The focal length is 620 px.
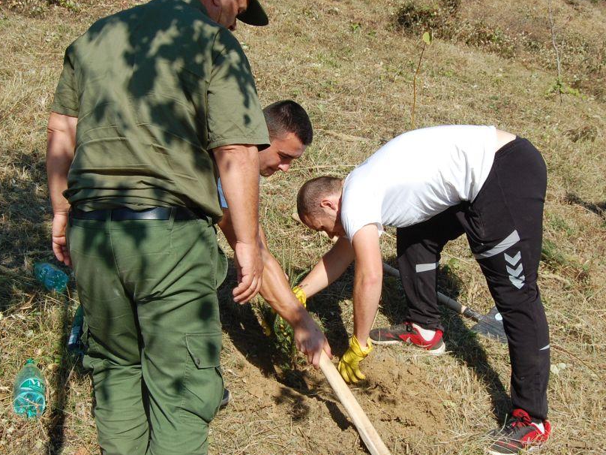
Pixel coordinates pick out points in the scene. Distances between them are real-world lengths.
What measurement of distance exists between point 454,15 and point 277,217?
8795mm

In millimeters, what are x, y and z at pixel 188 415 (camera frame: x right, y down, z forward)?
(-378, 624, 2067)

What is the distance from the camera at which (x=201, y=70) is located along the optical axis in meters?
1.96

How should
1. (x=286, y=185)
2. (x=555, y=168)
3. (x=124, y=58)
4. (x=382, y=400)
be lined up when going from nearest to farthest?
(x=124, y=58) < (x=382, y=400) < (x=286, y=185) < (x=555, y=168)

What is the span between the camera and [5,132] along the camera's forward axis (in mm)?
5258

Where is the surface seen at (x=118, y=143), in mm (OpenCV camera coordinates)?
(-570, -258, 1939)

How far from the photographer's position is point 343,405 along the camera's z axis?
9.08 feet

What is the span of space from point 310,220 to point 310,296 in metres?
0.65

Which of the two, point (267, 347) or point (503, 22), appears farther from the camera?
point (503, 22)

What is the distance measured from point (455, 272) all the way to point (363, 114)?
9.15 ft

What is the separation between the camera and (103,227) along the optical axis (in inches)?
77.6

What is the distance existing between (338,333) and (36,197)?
2.40m

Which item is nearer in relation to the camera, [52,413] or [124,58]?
[124,58]

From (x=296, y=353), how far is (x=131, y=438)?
1.38 meters

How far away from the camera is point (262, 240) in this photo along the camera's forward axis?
9.51 ft

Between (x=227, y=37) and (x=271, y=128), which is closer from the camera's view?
(x=227, y=37)

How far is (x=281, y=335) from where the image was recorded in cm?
343

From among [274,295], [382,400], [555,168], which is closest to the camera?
[274,295]

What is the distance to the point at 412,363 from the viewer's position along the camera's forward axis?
353 centimetres

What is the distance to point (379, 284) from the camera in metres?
2.96

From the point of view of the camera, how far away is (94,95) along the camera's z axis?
6.52ft

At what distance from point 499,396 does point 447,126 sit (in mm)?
1498

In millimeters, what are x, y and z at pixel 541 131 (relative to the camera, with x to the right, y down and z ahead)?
(2967, -1190, 7577)
